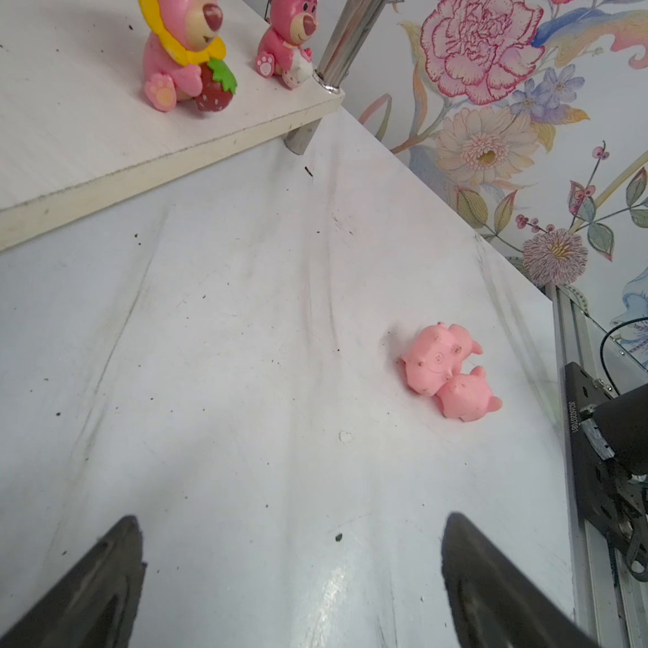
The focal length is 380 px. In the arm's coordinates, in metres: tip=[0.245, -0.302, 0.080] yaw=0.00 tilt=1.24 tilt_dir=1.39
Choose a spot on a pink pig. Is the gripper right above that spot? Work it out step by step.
Pink pig: at (468, 401)
Where the gripper would land: (199, 589)
Offset right in the picture ≈ 0.168 m
Offset up in the picture ≈ 0.111 m
Picture right, in the arm's axes = (cos(yaw), sin(yaw)) = (cos(0.00), sin(0.00)) = (1.000, 0.000)
Picture up, in the arm's axes = (-sin(yaw), cos(yaw)) = (0.000, 1.000)
Move = offset right · picture right + offset up · picture up = 0.168 · (1.000, 0.000) + 0.111 · (0.000, 1.000) = (0.168, 0.111) m
Target = tip + move = (0.245, -0.302) + (0.168, 0.111) = (0.413, -0.191) m
Distance to move = √(0.168² + 0.111²) = 0.201 m
Lined up (within 0.02 m)? 0.201 ≥ 0.02, so no
